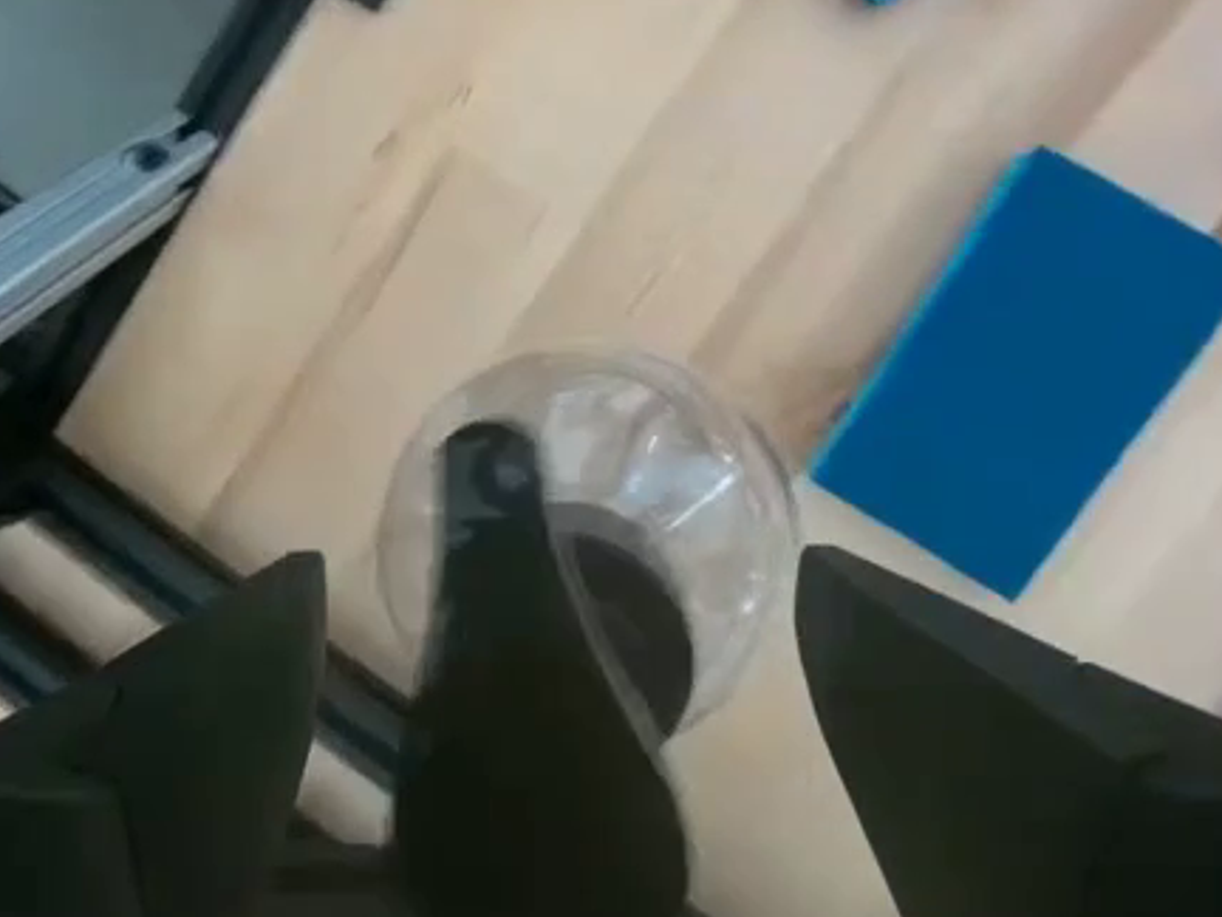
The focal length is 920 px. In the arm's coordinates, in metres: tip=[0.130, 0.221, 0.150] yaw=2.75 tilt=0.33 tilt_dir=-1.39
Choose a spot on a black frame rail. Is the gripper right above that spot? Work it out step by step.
Black frame rail: pixel (142, 539)
Where the gripper would land: (617, 447)
Error right in the image: about -0.141 m
Error up in the image: about -0.029 m
Image right, in the arm's axes = (cos(yaw), sin(yaw)) = (cos(2.75), sin(2.75)) = (-0.924, 0.382)
Image up, in the arm's axes = (-sin(yaw), cos(yaw)) = (-0.382, -0.924)
Move = error right * image right + error up * image up = -0.141 * (-0.924, 0.382) + (-0.029) * (-0.382, -0.924) = (0.141, -0.027) m
Target = tip + move = (0.130, 0.221) + (0.141, -0.027) = (0.271, 0.194) m
Distance to move = sqrt(0.141^2 + (-0.027)^2) = 0.144 m
Lined up (within 0.02 m)? 0.144 >= 0.02, so no
